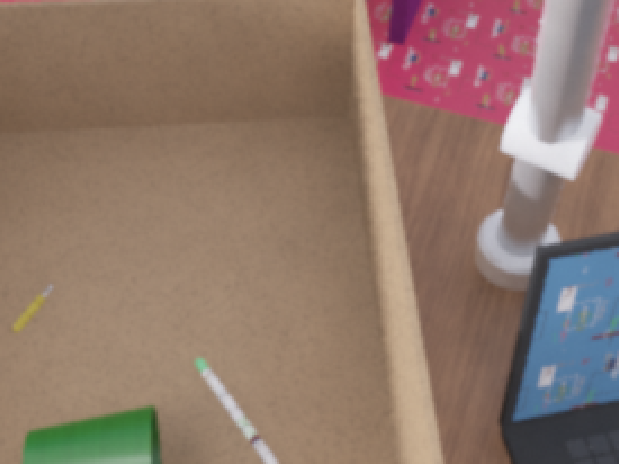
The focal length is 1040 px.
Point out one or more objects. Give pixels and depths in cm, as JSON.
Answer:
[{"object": "pen", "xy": [239, 417], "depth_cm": 87.6}]

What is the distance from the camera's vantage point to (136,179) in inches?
41.03

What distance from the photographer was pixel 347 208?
3.359 feet

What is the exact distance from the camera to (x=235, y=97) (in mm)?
1063

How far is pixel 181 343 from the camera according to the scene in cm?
92.8

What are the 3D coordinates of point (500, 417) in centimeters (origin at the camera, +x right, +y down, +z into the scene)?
(16.0, 15.6, 87.1)

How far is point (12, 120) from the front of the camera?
106.3 cm

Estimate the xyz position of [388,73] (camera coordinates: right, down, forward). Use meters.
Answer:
(0.179, -0.363, 2.378)

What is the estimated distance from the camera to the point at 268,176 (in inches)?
41.21

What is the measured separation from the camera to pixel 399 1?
2330 mm

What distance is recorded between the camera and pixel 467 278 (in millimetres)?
980
